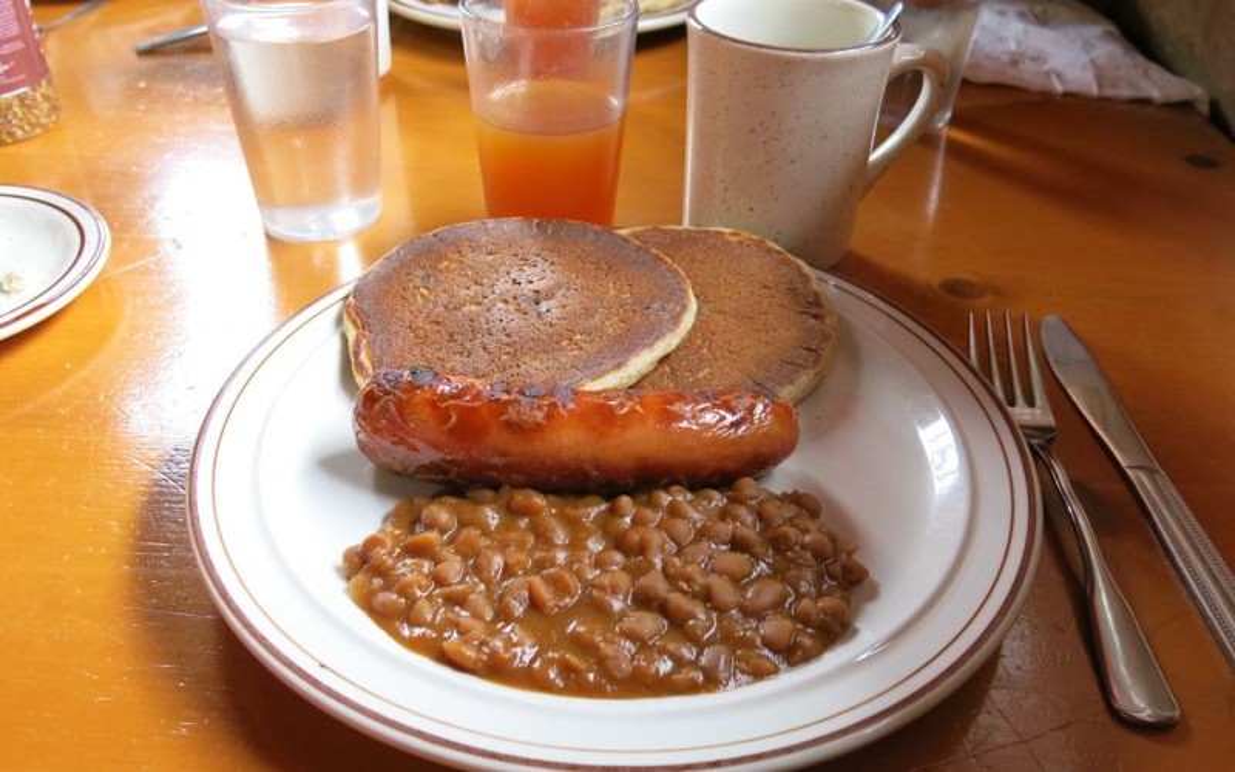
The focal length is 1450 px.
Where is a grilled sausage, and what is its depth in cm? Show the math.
Pixel: (567, 433)
Opposite edges: (354, 426), (795, 442)
Size in pixels = √((795 − 354)² + (442 − 426)²) = 441 px
True size ≈ 13.7 cm
Distance from the camera = focal length × true size / size in pixels = 1450 × 13.7 / 441 = 45.0 cm
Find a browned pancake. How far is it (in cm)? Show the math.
Pixel: (521, 306)
Opposite edges: (345, 306), (693, 303)
Size in pixels = √((693 − 345)² + (306 − 303)²) = 348 px
True size ≈ 12.7 cm
Distance from the camera = focal length × true size / size in pixels = 1450 × 12.7 / 348 = 52.9 cm
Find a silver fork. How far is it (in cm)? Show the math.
Pixel: (1103, 593)
Opposite edges: (988, 312), (1155, 723)
Size in pixels = √((1155 − 988)² + (723 − 312)²) = 444 px
True size ≈ 13.1 cm
Distance from the camera = focal length × true size / size in pixels = 1450 × 13.1 / 444 = 42.8 cm
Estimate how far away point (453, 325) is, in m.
0.521
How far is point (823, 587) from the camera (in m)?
0.432
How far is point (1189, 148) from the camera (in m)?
0.724
